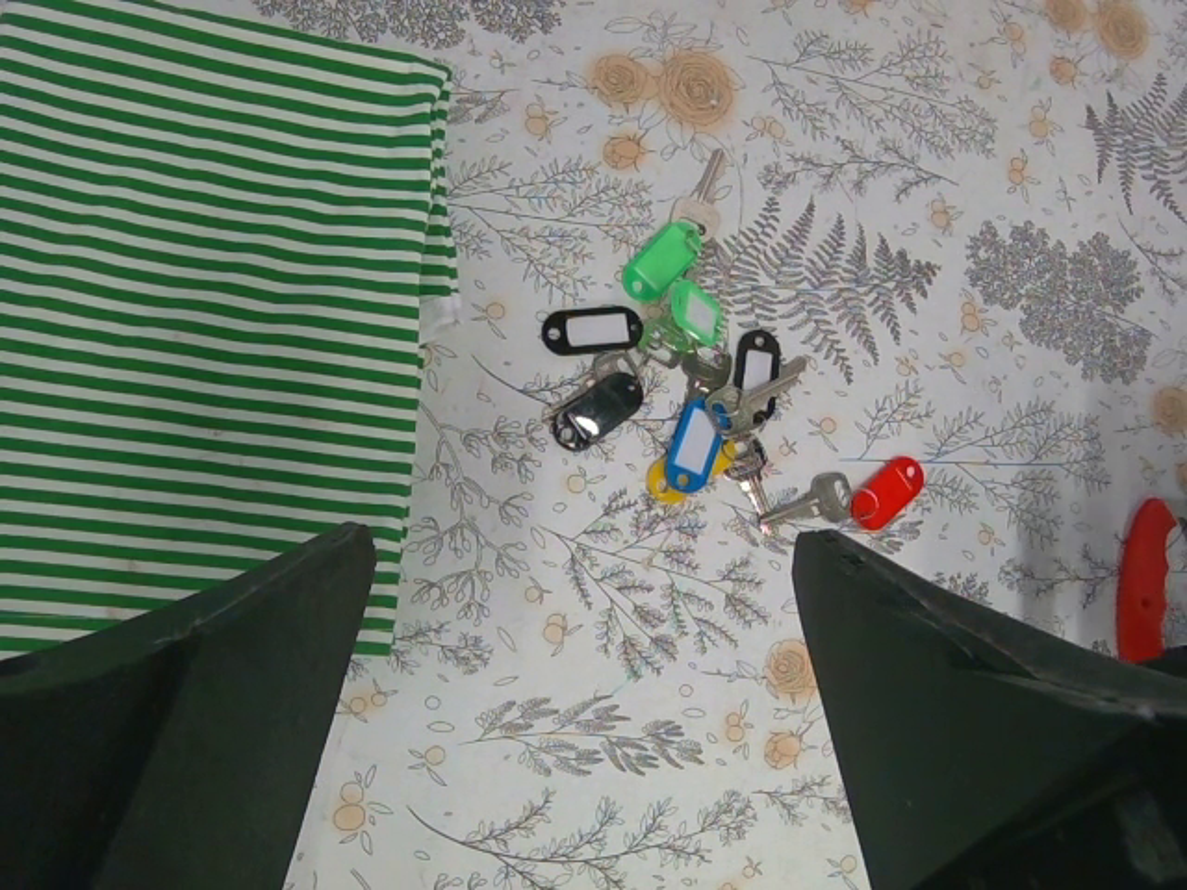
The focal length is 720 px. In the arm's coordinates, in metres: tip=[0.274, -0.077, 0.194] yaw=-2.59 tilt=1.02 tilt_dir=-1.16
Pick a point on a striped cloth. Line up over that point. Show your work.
Striped cloth: pixel (225, 223)
Spot straight below the gripper: (496, 548)
Gap right in the image: about -0.120 m
Gap up in the image: about 0.139 m
Image right, in the arm's axes = (cos(yaw), sin(yaw)) = (cos(-2.59), sin(-2.59)) = (-0.852, -0.524)
Image up, in the arm's axes = (-sin(yaw), cos(yaw)) = (0.524, -0.852)
Move = gap right * image right + gap up * image up = -0.120 * (-0.852, -0.524) + 0.139 * (0.524, -0.852) = (0.175, -0.056) m
Goal = tip + move = (0.274, -0.077) + (0.175, -0.056) = (0.449, -0.133) m
Length of the move = sqrt(0.175^2 + (-0.056)^2) = 0.184 m
Lined up before moving (within 0.02 m)? 0.184 >= 0.02, so no
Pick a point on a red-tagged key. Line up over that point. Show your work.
Red-tagged key: pixel (896, 483)
Spot straight below the gripper: (496, 548)
Gap right in the image: about 0.202 m
Gap up in the image: about 0.033 m
Image right, in the arm's axes = (cos(yaw), sin(yaw)) = (cos(-2.59), sin(-2.59)) = (-0.852, -0.524)
Image up, in the arm's axes = (-sin(yaw), cos(yaw)) = (0.524, -0.852)
Move = gap right * image right + gap up * image up = 0.202 * (-0.852, -0.524) + 0.033 * (0.524, -0.852) = (-0.155, -0.134) m
Goal = tip + move = (0.274, -0.077) + (-0.155, -0.134) = (0.119, -0.211) m
Length of the move = sqrt((-0.155)^2 + (-0.134)^2) = 0.205 m
Lined up before moving (within 0.02 m)? 0.205 >= 0.02, so no
